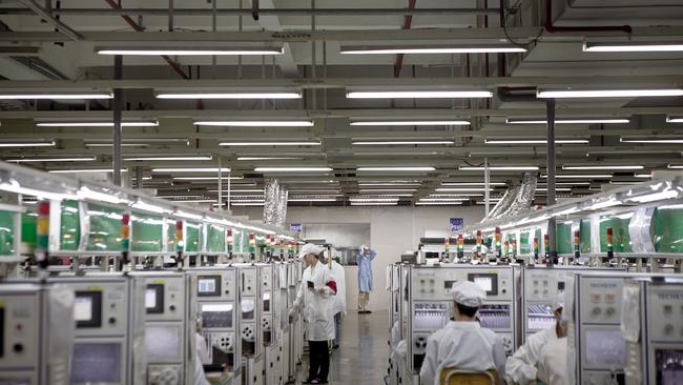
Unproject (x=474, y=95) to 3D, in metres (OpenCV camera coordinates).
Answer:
(1.36, -1.00, 8.40)

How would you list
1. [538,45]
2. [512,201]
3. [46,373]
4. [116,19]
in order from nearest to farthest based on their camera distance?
[46,373] < [538,45] < [116,19] < [512,201]

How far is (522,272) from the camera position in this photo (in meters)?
7.28

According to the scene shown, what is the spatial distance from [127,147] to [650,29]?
8324mm

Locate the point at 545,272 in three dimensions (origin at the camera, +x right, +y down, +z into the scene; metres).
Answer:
(1.81, 0.71, 7.26)

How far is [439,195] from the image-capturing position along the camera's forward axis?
73.6ft

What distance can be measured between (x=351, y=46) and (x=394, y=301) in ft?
21.0

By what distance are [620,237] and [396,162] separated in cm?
670

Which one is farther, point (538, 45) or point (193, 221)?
point (193, 221)

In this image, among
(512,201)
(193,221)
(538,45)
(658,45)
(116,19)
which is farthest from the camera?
(512,201)

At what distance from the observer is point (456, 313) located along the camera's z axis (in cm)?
584

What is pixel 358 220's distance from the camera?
27.4 metres

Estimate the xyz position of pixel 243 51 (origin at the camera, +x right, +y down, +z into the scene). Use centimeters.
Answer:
(-80, -115, 665)

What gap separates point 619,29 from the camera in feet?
22.0

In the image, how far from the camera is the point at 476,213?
1067 inches

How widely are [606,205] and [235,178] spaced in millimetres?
11777

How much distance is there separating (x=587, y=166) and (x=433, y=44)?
9.36 metres

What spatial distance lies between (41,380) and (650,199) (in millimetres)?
4797

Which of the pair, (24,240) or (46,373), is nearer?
(46,373)

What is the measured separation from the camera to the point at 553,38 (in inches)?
271

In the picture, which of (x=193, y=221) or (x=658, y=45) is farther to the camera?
(x=193, y=221)

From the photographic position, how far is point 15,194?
20.9 ft

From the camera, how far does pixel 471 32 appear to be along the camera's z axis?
667 centimetres
